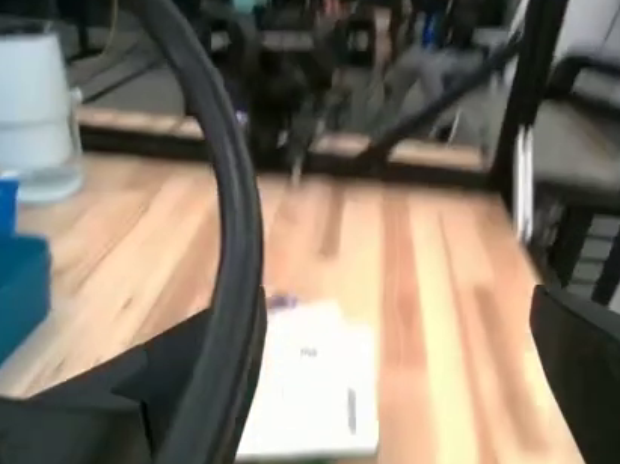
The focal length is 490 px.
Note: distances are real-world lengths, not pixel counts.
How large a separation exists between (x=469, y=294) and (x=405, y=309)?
0.081 metres

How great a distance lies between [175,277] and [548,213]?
0.555 meters

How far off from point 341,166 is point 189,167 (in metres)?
0.226

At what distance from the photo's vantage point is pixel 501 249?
59.2 cm

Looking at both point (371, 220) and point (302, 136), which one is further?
point (302, 136)

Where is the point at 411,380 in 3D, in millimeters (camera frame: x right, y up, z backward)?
(86, -125, -407)

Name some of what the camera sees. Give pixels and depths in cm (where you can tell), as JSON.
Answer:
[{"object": "black cable", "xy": [236, 205]}, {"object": "white packet", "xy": [311, 390], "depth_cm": 30.8}]

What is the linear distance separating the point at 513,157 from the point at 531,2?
0.672 feet

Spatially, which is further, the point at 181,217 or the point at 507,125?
the point at 507,125

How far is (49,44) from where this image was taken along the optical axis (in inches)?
22.27

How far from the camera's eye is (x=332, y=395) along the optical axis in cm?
30.5

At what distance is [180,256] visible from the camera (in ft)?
1.791

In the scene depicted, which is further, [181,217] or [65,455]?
[181,217]

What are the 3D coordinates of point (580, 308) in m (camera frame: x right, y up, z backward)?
(0.051, -0.014, -0.087)

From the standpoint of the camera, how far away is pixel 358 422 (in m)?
0.291

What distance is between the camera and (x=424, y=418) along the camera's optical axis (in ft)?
1.226

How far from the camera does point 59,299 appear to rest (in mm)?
479

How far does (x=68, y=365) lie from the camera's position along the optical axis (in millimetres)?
411
